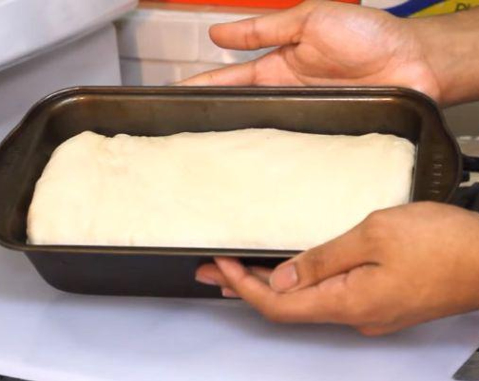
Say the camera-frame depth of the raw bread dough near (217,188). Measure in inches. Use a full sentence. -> The raw bread dough near (217,188) has a depth from the camera of 24.5 in.
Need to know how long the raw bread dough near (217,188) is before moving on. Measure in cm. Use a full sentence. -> The span of the raw bread dough near (217,188) along its longest direction is 22.0 cm.
